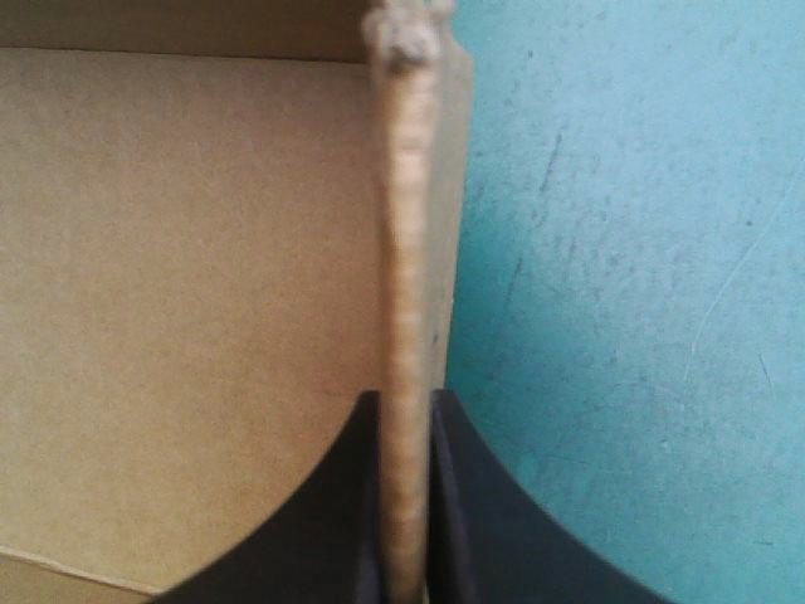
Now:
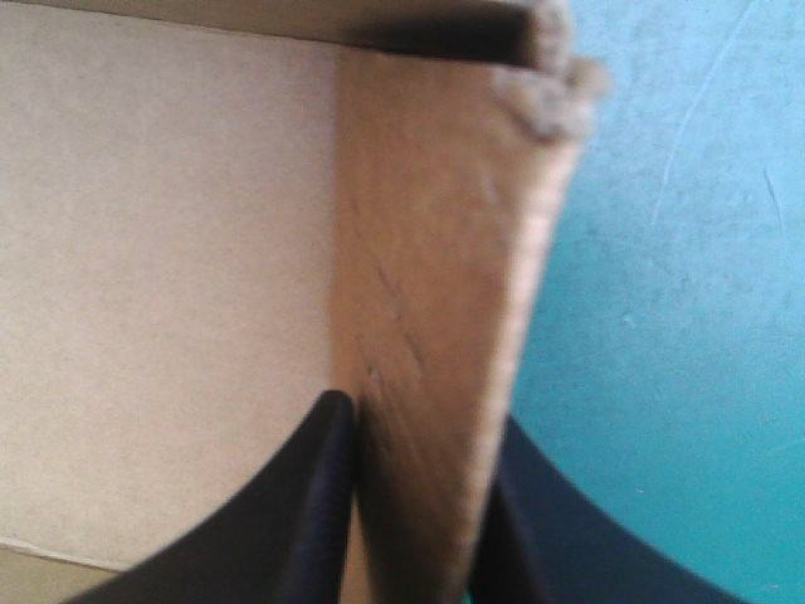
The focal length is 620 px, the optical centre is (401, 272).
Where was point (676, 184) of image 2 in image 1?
[700, 355]
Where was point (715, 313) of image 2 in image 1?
[727, 451]
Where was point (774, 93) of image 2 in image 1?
[764, 307]
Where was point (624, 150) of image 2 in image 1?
[666, 328]
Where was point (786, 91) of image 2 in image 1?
[772, 306]
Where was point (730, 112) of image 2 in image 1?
[735, 314]
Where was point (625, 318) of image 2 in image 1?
[663, 445]
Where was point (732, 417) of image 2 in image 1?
[741, 535]
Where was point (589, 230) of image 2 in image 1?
[640, 378]
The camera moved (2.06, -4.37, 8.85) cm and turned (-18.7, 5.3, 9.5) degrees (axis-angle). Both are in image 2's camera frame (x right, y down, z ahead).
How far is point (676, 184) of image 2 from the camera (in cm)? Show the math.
In image 1: (700, 355)
Lens distortion: small
Without the rotation = (700, 355) rotated by (18.7, -5.3, -9.5) degrees = (630, 107)
Parallax in y = 107 - 184 = -77 px
Pixels from centre = 107 - 272 = -165 px
Depth = (focal length · move down - pixels from centre · move ahead) / parallax = (620 · (-4.37) - (-165) · 8.85) / (-77) = (-2709.4 - (-1460.25)) / (-77) = -1249.15 / (-77) = 16.2 cm
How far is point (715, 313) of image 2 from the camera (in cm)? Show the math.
In image 1: (727, 451)
Lens distortion: small
Without the rotation = (727, 451) rotated by (18.7, -5.3, -9.5) degrees = (657, 194)
Parallax in y = 194 - 313 = -119 px
Pixels from centre = 194 - 272 = -78 px
Depth = (focal length · move down - pixels from centre · move ahead) / parallax = (620 · (-4.37) - (-78) · 8.85) / (-119) = (-2709.4 - (-690.3)) / (-119) = -2019.1 / (-119) = 17.0 cm
